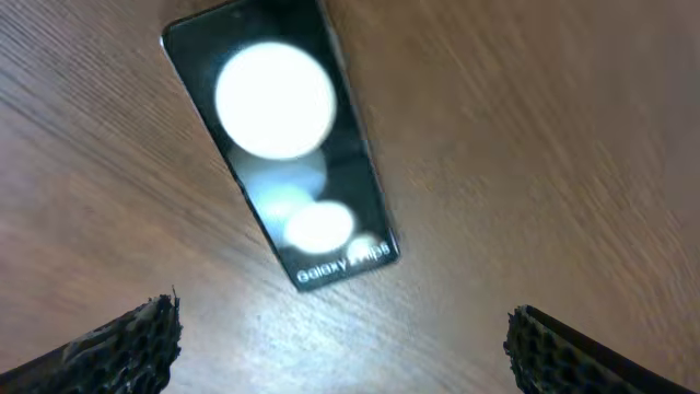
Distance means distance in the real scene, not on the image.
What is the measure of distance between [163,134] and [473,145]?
16.2 centimetres

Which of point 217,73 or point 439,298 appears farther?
point 439,298

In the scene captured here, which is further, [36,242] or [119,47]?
[36,242]

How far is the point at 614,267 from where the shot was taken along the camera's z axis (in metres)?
0.262

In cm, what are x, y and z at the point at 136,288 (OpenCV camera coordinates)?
(-12.9, 5.4, 21.1)

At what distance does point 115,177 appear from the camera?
0.178m

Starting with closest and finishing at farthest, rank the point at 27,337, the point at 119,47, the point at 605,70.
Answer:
the point at 119,47
the point at 605,70
the point at 27,337

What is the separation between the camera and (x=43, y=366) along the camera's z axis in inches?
2.41

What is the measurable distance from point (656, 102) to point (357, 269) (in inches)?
7.84

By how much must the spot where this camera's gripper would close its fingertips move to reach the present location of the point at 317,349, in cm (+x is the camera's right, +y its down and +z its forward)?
(-2.3, 7.7, 16.3)

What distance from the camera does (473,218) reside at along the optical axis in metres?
0.222

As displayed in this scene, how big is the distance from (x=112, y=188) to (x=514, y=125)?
0.217 metres

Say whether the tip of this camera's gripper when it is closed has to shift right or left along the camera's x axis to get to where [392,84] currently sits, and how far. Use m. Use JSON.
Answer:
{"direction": "right", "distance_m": 0.021}

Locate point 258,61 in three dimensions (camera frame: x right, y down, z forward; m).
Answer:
(-0.040, -0.059, 0.155)

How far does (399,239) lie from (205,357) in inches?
6.27

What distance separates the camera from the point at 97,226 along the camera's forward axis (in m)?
0.189

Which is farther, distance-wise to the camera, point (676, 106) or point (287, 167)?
point (676, 106)

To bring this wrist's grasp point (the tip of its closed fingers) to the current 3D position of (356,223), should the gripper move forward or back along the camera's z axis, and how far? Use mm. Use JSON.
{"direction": "forward", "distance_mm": 107}

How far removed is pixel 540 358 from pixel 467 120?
0.135 metres

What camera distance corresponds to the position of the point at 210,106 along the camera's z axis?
161 mm

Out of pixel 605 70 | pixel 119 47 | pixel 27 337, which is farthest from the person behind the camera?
pixel 27 337

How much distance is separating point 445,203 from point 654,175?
0.463 feet

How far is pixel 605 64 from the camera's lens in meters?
0.187

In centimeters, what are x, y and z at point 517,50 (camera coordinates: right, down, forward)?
(8.4, -7.4, 17.7)

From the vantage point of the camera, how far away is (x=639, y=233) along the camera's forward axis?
250 mm

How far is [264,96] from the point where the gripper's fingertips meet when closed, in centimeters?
11.1

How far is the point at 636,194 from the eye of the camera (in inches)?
9.14
